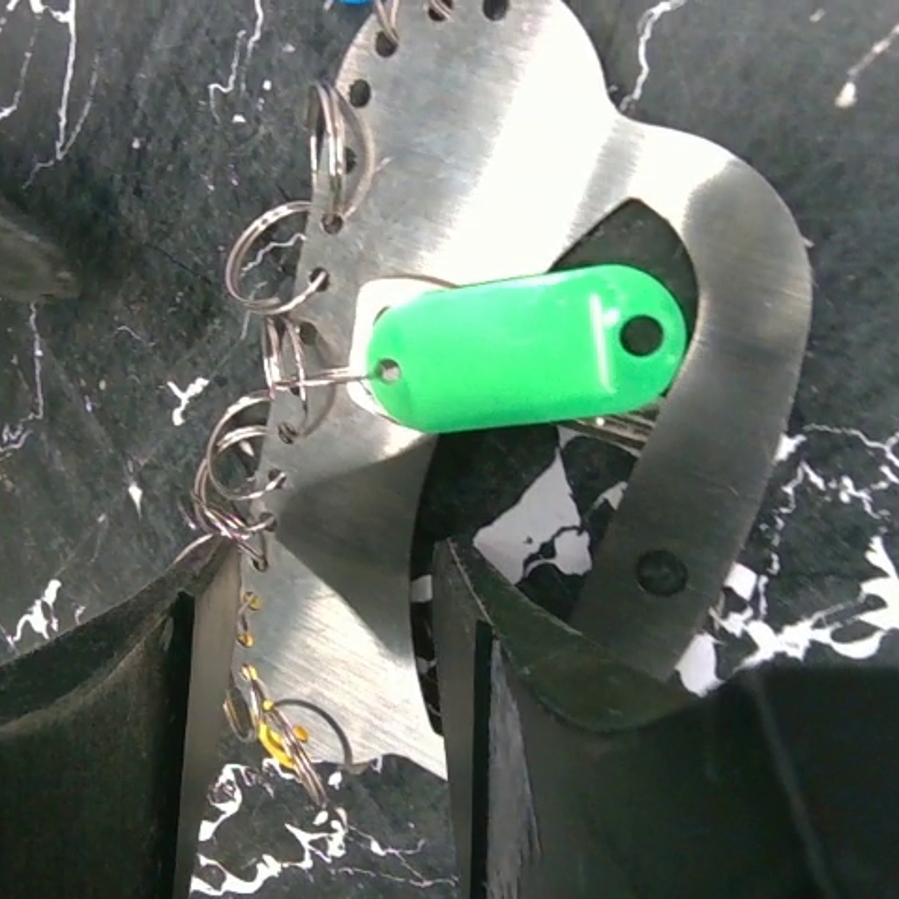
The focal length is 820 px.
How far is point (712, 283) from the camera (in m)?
0.114
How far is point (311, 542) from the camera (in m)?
0.167
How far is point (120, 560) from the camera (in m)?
0.214
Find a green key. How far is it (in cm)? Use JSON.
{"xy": [545, 347], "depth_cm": 12.1}
